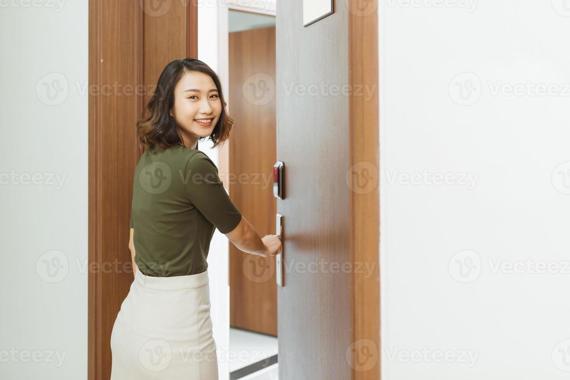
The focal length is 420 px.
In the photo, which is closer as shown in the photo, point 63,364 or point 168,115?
point 168,115

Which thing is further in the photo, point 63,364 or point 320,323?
point 63,364

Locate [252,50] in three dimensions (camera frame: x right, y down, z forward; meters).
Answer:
(-0.23, -0.97, 2.94)

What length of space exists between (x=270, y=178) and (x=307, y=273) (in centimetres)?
189

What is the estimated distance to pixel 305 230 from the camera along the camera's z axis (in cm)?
120

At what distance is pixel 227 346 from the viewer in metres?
2.09

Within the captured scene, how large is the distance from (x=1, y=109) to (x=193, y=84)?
82 cm

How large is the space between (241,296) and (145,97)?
1.99m

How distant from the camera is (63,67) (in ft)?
4.60

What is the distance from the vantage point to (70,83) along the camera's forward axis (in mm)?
1388

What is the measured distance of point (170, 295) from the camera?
1117 millimetres

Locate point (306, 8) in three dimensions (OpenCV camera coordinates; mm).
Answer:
(56, -476, 1106)

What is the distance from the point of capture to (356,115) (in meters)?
0.80

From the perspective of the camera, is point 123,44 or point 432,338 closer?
point 432,338

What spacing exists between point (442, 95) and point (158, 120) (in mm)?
803

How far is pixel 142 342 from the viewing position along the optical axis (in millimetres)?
1101

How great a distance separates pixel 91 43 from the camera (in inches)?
52.6

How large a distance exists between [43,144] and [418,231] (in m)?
1.31

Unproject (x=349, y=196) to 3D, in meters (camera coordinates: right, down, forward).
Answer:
(0.13, 0.01, 0.83)

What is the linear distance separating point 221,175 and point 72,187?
2.61 ft

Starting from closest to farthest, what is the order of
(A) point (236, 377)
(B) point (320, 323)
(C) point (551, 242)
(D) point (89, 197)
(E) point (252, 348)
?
(C) point (551, 242)
(B) point (320, 323)
(D) point (89, 197)
(A) point (236, 377)
(E) point (252, 348)

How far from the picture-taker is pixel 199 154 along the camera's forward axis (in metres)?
1.12

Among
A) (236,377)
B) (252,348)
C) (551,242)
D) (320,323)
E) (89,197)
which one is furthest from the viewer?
(252,348)
